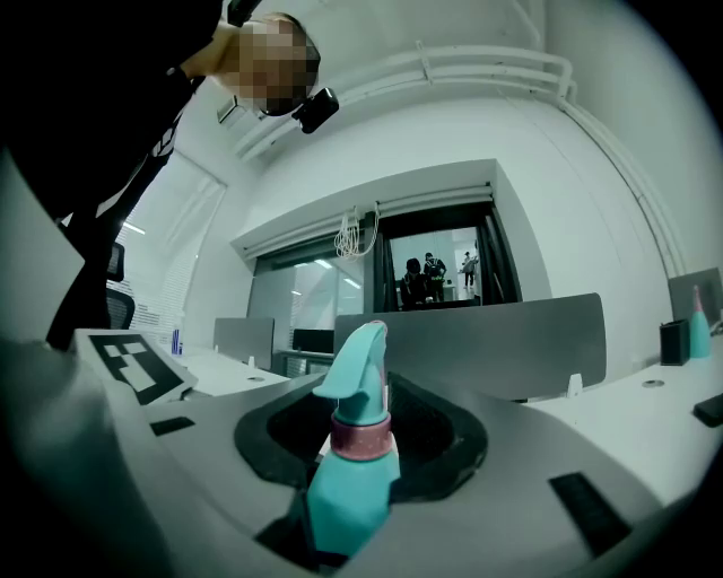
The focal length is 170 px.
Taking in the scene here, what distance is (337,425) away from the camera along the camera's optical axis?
85 mm

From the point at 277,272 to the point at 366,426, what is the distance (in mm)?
1871

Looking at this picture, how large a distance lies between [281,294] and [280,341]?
470mm

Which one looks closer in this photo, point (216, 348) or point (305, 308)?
point (216, 348)

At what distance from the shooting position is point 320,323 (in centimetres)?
141.6

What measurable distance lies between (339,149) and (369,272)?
3.413 feet

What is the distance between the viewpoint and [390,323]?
46.6cm

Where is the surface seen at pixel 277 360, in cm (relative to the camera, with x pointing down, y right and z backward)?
(71.7, -88.0, -158.5)

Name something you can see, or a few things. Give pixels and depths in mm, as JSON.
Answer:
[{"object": "pink collar", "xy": [362, 438], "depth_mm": 80}]

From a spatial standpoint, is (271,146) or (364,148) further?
(271,146)

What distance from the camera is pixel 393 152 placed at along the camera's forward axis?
87.1 cm

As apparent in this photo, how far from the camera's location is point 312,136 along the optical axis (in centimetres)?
142.5

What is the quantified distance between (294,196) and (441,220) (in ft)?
3.453

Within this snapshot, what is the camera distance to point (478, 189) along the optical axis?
0.777m

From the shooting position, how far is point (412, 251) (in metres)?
1.194

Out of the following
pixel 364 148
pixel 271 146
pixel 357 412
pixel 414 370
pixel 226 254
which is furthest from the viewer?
pixel 271 146

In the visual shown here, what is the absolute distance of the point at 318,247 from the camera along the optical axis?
1472 millimetres

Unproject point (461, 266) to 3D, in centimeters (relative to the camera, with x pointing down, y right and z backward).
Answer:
(-16.2, 66.2, -105.4)
